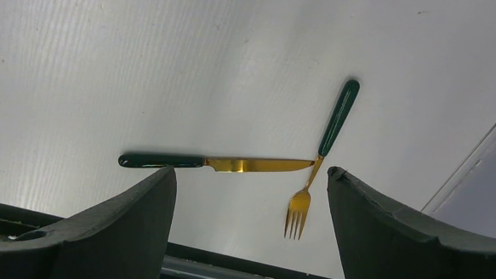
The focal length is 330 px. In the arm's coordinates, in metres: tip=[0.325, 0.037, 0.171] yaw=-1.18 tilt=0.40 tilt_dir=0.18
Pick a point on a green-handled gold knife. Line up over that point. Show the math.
Green-handled gold knife: at (134, 160)
Spot straight below the gripper: (236, 64)
Error right in the image ~ -0.101 m
Error up in the image ~ -0.093 m
Image right, in the arm's axes = (cos(yaw), sin(yaw)) = (cos(-1.18), sin(-1.18)) = (0.381, -0.925)
Image up, in the arm's axes = (-sin(yaw), cos(yaw)) = (0.925, 0.381)
Move = error right * image right + error up * image up = -0.101 * (0.381, -0.925) + (-0.093) * (0.925, 0.381) = (-0.125, 0.058) m
Target = tip + move = (0.325, 0.037) + (-0.125, 0.058) = (0.200, 0.095) m
Distance to move = sqrt((-0.125)**2 + 0.058**2) = 0.138 m
Lined up already (within 0.02 m)? 0.138 >= 0.02, so no
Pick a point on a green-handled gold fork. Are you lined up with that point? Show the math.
Green-handled gold fork: at (299, 202)
Spot straight below the gripper: (236, 64)
Error right in the image ~ 0.068 m
Error up in the image ~ -0.160 m
Image right, in the arm's axes = (cos(yaw), sin(yaw)) = (cos(-1.18), sin(-1.18)) = (0.381, -0.925)
Image up, in the arm's axes = (-sin(yaw), cos(yaw)) = (0.925, 0.381)
Move = error right * image right + error up * image up = 0.068 * (0.381, -0.925) + (-0.160) * (0.925, 0.381) = (-0.122, -0.124) m
Target = tip + move = (0.325, 0.037) + (-0.122, -0.124) = (0.203, -0.087) m
Distance to move = sqrt((-0.122)**2 + (-0.124)**2) = 0.174 m
Lined up (within 0.02 m)? 0.174 >= 0.02, so no
